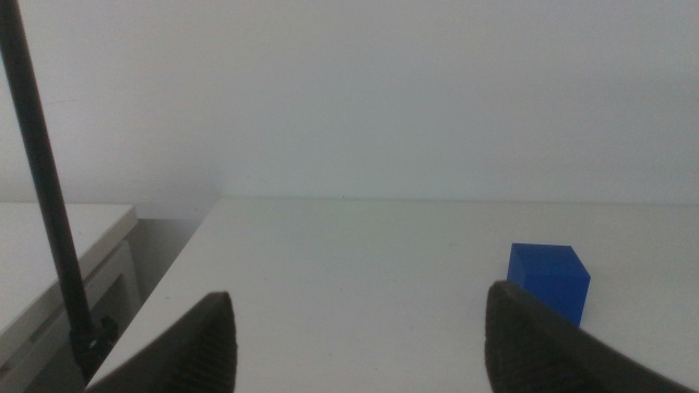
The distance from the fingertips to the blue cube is thirty-one centimetres.
